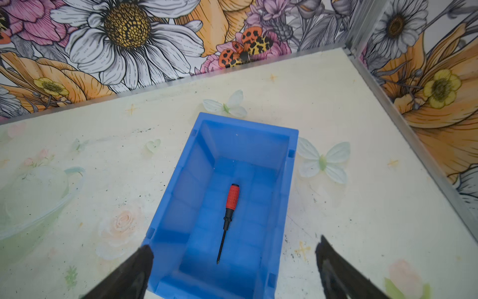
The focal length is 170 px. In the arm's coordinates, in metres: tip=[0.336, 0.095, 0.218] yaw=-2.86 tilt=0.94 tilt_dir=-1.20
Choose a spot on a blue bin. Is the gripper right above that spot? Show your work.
Blue bin: pixel (243, 153)
Going straight down, the gripper lands at: (248, 248)
Error right in the image ≈ -0.001 m
Error up in the image ≈ 0.146 m
Image right, in the arm's axes = (cos(yaw), sin(yaw)) = (cos(-2.86), sin(-2.86)) = (-0.961, -0.278)
Image up, in the arm's axes = (-sin(yaw), cos(yaw)) = (0.278, -0.961)
Move = error right * image right + error up * image up = -0.001 * (-0.961, -0.278) + 0.146 * (0.278, -0.961) = (0.042, -0.140) m
Goal = tip + move = (0.336, 0.095) + (0.042, -0.140) = (0.378, -0.045) m
Length of the move = sqrt(0.042^2 + (-0.140)^2) = 0.146 m
Lined up (within 0.02 m)? 0.146 >= 0.02, so no
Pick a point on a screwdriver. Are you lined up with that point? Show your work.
Screwdriver: pixel (233, 196)
Going straight down, the gripper lands at: (248, 248)
Error right in the image ≈ -0.022 m
Error up in the image ≈ 0.075 m
Image right, in the arm's axes = (cos(yaw), sin(yaw)) = (cos(-2.86), sin(-2.86)) = (-0.961, -0.278)
Image up, in the arm's axes = (-sin(yaw), cos(yaw)) = (0.278, -0.961)
Move = error right * image right + error up * image up = -0.022 * (-0.961, -0.278) + 0.075 * (0.278, -0.961) = (0.042, -0.066) m
Goal = tip + move = (0.336, 0.095) + (0.042, -0.066) = (0.378, 0.029) m
Length of the move = sqrt(0.042^2 + (-0.066)^2) = 0.078 m
Lined up (within 0.02 m)? 0.078 >= 0.02, so no
